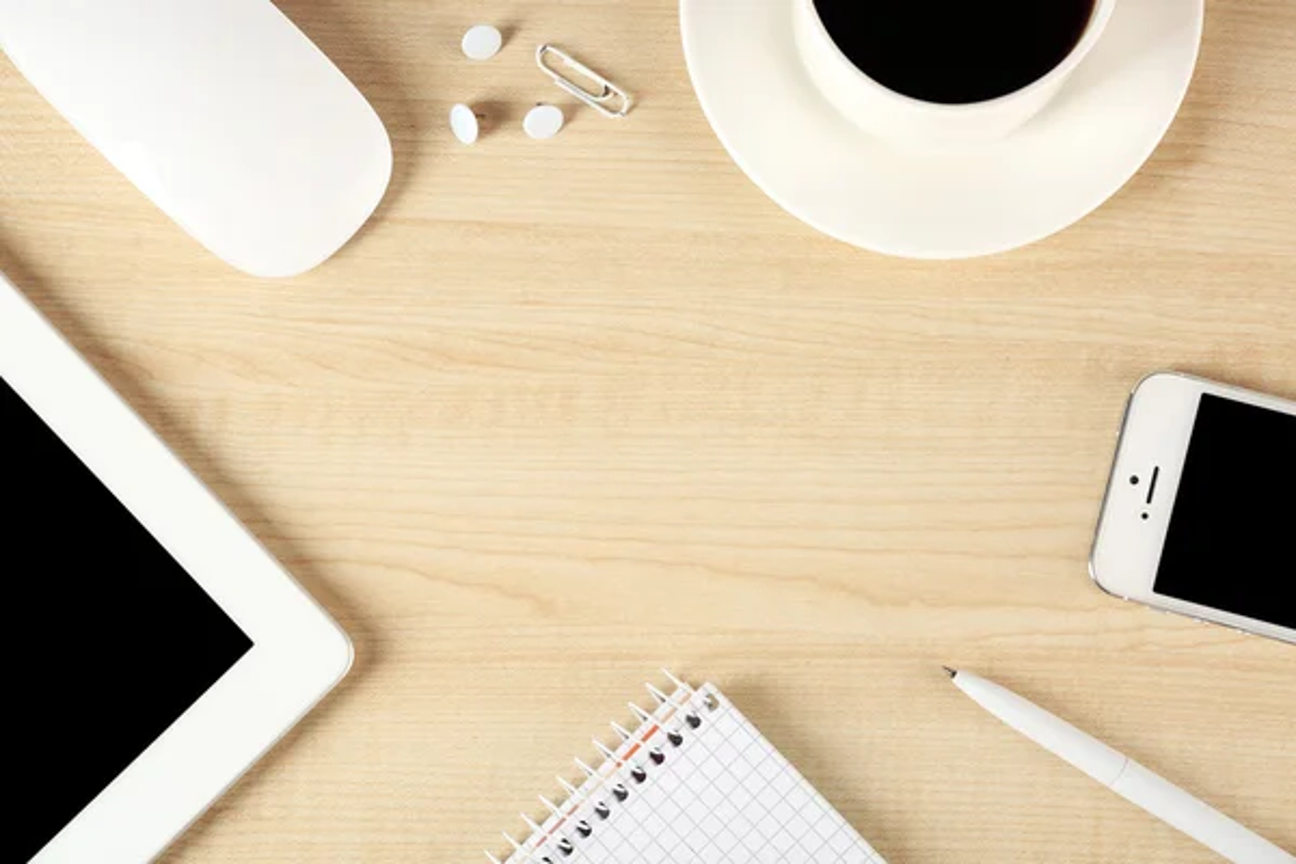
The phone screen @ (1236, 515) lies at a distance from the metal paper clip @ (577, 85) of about 19 centimeters.
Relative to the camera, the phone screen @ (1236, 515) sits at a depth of 44 centimeters.
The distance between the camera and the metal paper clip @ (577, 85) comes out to 45 centimeters.
